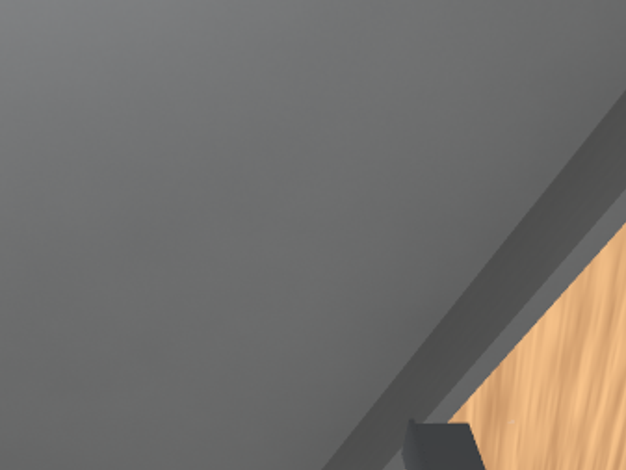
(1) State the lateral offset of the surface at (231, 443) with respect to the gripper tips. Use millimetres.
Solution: 19 mm right.
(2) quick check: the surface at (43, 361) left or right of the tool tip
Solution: Left.
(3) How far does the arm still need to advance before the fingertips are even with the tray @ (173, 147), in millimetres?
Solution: 38 mm.
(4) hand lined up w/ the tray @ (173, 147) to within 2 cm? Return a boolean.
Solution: False
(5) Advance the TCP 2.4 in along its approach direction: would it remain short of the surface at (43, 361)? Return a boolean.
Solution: False
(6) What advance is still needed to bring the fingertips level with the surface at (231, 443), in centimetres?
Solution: 3.8 cm.
